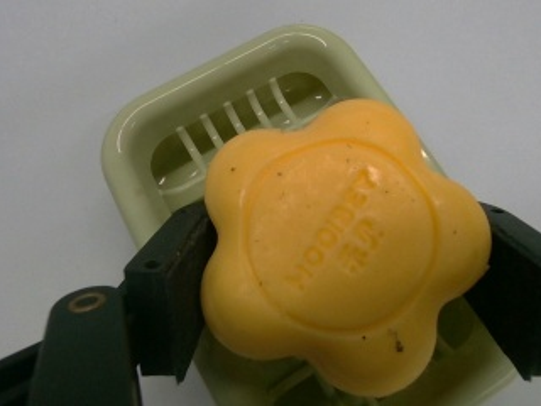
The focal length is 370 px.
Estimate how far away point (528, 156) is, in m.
0.141
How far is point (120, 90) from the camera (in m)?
0.147
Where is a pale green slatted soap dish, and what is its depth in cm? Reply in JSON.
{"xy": [266, 87], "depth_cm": 12.4}
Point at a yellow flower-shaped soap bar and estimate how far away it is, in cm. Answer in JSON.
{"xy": [354, 232], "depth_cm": 6.6}
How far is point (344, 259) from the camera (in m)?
0.066
